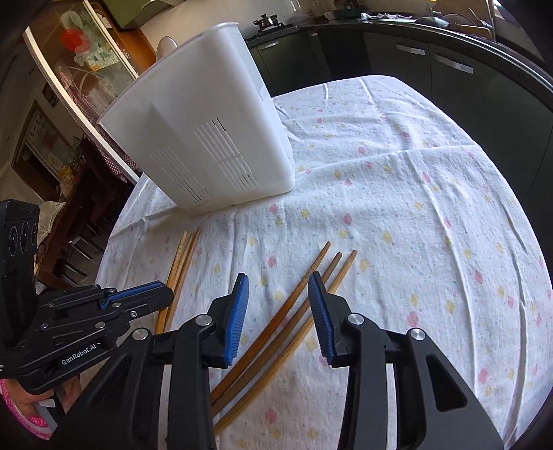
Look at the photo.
### Estimate depth: the spot at pixel 378,264. Measure in cm. Return JSON.
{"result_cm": 13.4}

### Which of the spot at pixel 199,116 and the spot at pixel 190,172 is at the front, depth-wise? Return JSON.
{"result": "spot at pixel 199,116"}

### Order the spot at pixel 190,139 and the spot at pixel 186,257 by distance to the camera: which is closest? Return JSON.
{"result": "spot at pixel 190,139"}

### Find the distance between the spot at pixel 195,224 and the camera. Measure in cm. Return JSON.
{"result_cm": 22.9}

### What's the distance between the spot at pixel 195,224 and the spot at pixel 190,172? Measure in cm. Return JSON.
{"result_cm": 6.9}

